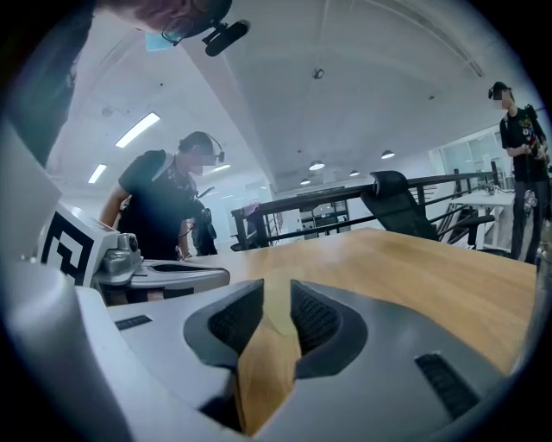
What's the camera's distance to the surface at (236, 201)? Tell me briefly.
5.46 m, roughly.
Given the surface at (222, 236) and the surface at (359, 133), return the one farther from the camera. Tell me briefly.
the surface at (222, 236)
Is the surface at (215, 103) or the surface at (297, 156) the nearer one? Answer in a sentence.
That's the surface at (215, 103).
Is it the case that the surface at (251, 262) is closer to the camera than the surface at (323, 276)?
no
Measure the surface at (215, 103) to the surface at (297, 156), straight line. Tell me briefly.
Roughly 3.40 m in a straight line.
